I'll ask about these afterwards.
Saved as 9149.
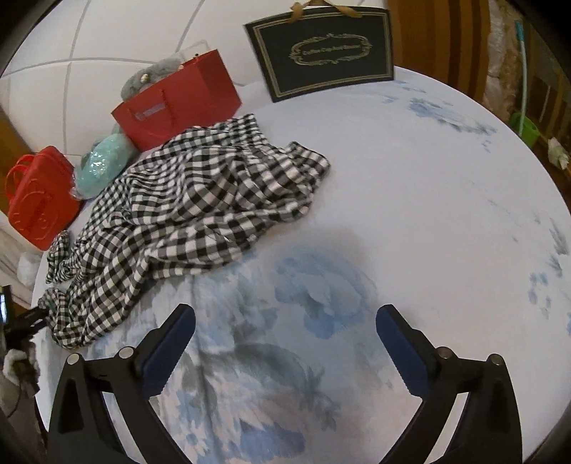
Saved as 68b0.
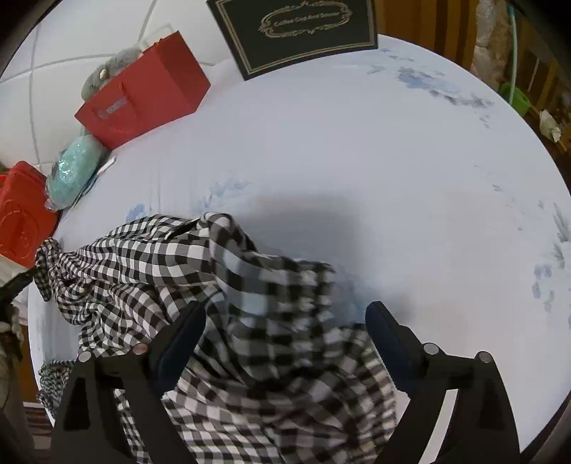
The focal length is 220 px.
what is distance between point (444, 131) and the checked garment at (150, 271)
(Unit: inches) approx. 12.8 inches
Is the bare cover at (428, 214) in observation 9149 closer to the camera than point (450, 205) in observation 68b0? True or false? false
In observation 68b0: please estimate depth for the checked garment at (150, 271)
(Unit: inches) approx. 5.9 inches
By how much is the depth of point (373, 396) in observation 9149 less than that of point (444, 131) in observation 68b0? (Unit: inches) 2.2 inches
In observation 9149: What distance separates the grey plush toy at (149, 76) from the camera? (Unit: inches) approx. 11.0 inches
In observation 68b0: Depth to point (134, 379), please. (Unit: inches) approx. 2.0 inches
